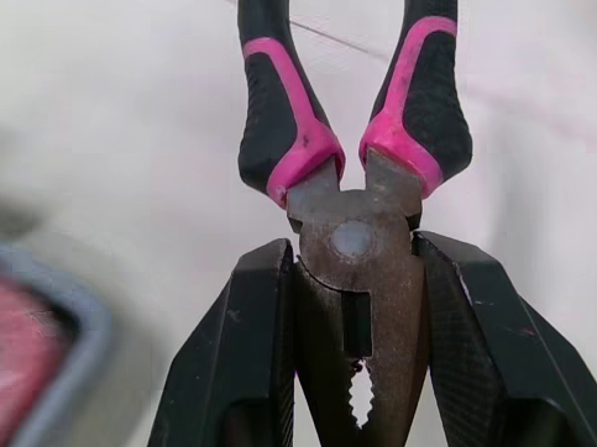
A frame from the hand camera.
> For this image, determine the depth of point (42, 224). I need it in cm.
18.7 cm
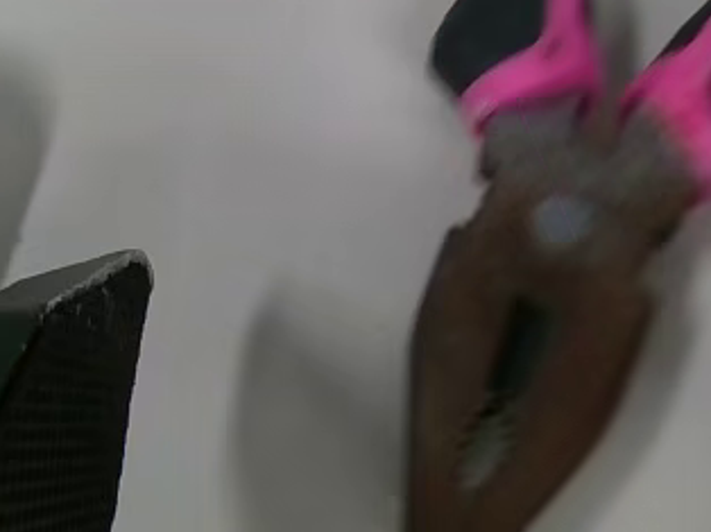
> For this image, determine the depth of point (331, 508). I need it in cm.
11.3 cm
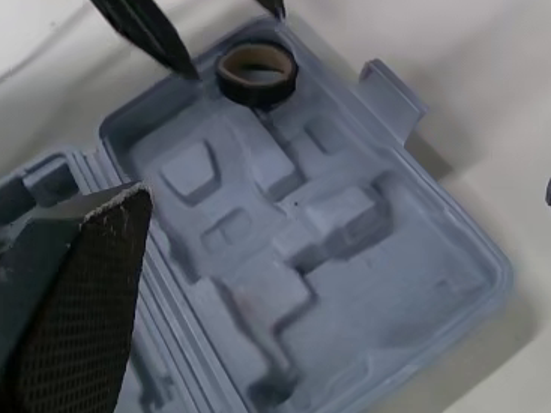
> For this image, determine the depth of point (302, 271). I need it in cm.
26.8 cm
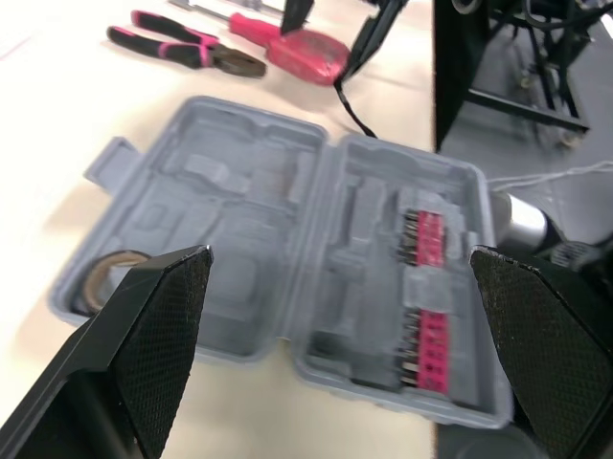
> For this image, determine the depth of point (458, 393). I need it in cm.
21.1 cm
